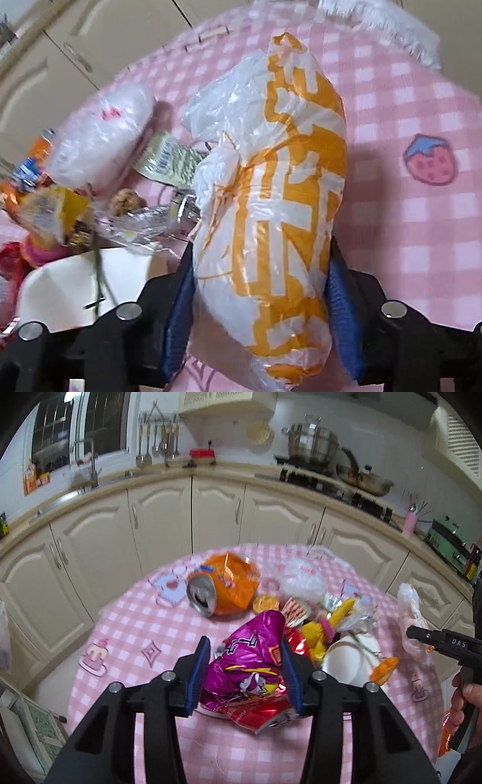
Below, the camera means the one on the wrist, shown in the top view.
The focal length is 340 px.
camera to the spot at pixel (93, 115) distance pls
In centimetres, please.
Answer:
About 27.0 cm from the camera.
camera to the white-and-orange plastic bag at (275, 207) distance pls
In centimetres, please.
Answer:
About 10.2 cm from the camera.
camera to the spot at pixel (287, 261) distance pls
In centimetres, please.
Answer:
About 9.5 cm from the camera.
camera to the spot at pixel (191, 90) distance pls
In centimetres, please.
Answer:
About 28.4 cm from the camera.
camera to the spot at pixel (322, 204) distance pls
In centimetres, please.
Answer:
About 10.4 cm from the camera.
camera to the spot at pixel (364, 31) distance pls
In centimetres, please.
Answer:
About 29.4 cm from the camera.
